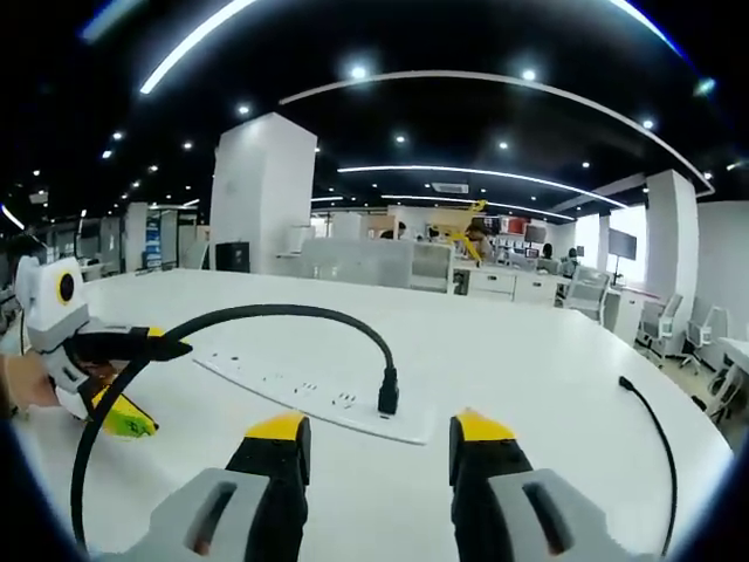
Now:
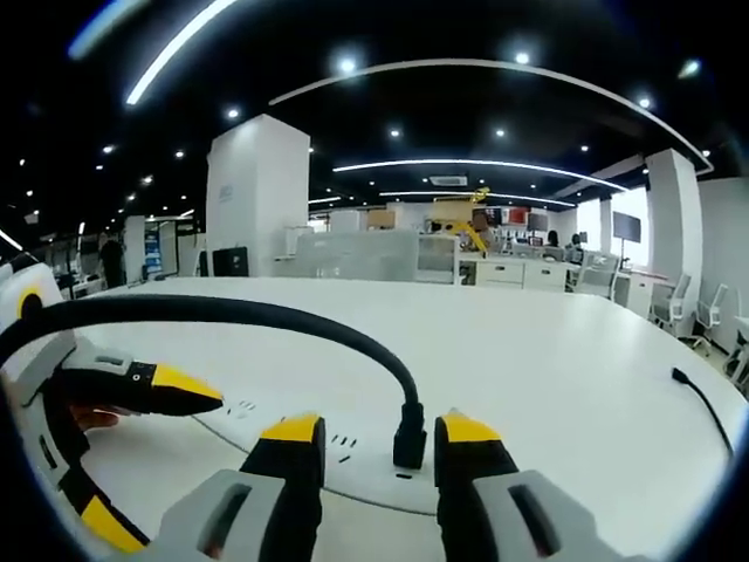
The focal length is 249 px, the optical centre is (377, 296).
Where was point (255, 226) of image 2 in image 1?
[259, 222]
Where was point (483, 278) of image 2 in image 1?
[476, 286]
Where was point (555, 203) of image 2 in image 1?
[554, 215]
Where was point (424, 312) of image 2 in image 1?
[411, 314]
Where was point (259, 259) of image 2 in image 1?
[260, 255]
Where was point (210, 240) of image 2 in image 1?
[213, 233]
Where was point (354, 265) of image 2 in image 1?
[353, 269]
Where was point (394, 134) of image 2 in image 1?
[400, 139]
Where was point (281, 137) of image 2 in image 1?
[289, 136]
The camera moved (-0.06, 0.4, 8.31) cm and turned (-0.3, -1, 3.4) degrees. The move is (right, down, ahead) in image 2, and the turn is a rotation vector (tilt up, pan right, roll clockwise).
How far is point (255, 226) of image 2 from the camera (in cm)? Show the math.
In image 1: (259, 222)
Lens distortion: too large to triangulate
Estimated depth ~ 231.8 cm
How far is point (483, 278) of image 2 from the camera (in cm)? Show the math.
In image 1: (476, 286)
Lens distortion: too large to triangulate
Estimated depth ~ 184.7 cm
